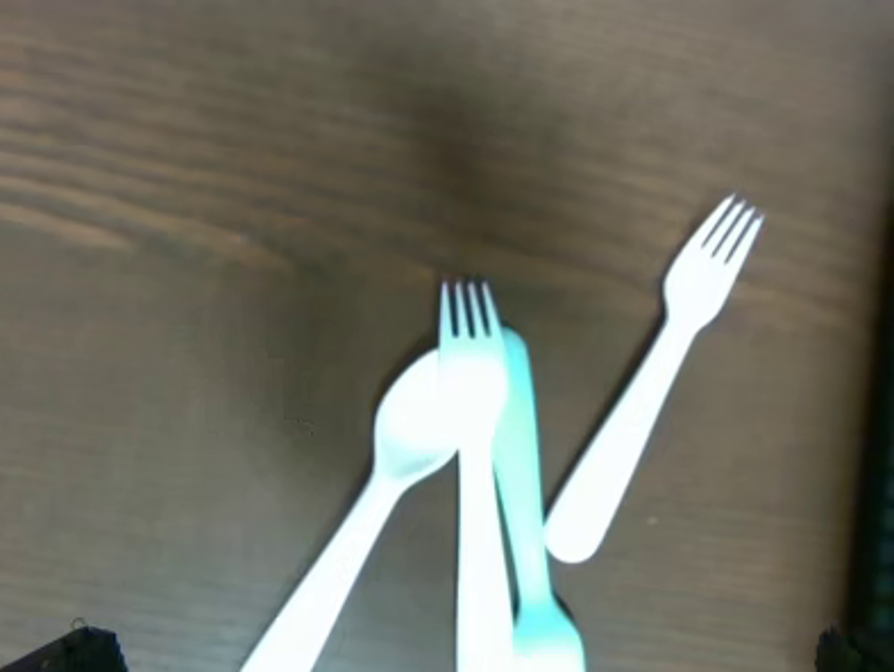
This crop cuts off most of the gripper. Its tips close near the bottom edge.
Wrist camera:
> Align with the white fork at [709, 262]: left or right?
right
> Along the line the hand is pointing, how far ahead of the fingertips does the white fork at [709, 262] lie?
23.0cm
